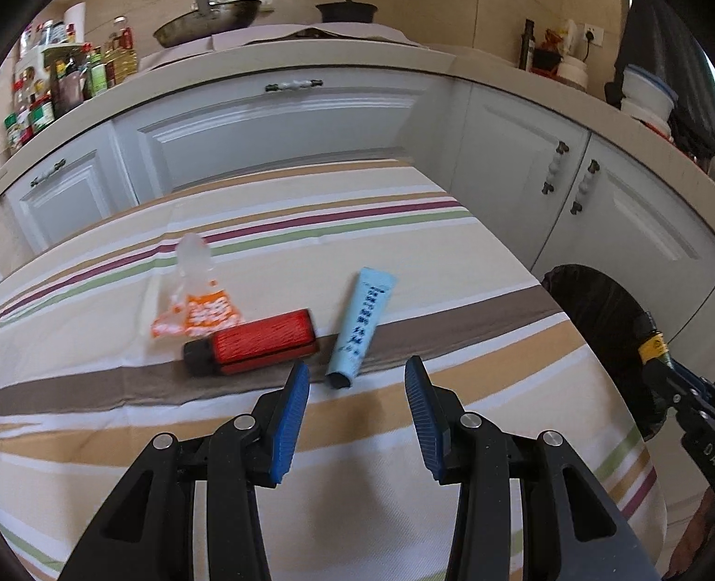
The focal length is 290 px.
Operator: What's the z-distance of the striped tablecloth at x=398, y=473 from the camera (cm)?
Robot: Around 10.7 centimeters.
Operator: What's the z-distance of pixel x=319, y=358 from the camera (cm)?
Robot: Around 14.7 centimeters.
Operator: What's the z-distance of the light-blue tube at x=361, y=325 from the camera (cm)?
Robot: Around 14.7 centimeters.
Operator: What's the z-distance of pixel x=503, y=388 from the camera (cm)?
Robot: Around 13.7 centimeters.
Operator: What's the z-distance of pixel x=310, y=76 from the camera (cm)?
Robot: Around 46.4 centimeters.
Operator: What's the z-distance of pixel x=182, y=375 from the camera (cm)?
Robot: Around 13.3 centimeters.
